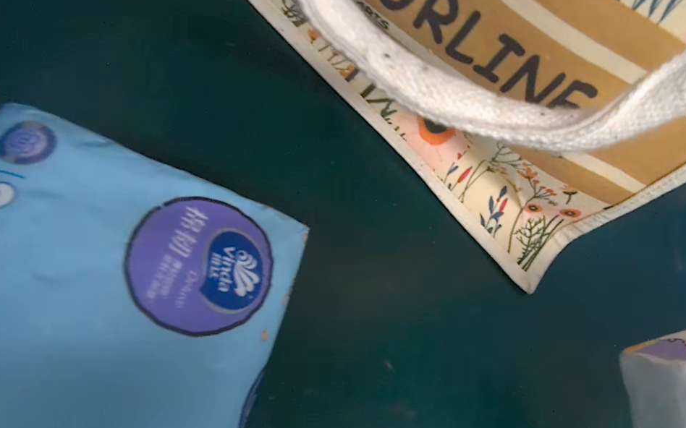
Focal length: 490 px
If you measured straight from point (x=637, y=62) to point (x=42, y=259) with a ruler, what would you get (centimeters)? Round it.
Answer:
21 cm
Of point (x=330, y=34) and point (x=22, y=246), which sits deeper in the scene?
Answer:
point (x=22, y=246)
What is the depth value of the light blue pack at (x=22, y=340) (centimeters)? Round it.
Answer:
15 cm
How far is point (x=206, y=272) from me, looking through this camera (centimeters)? Round it.
Answer:
17 cm
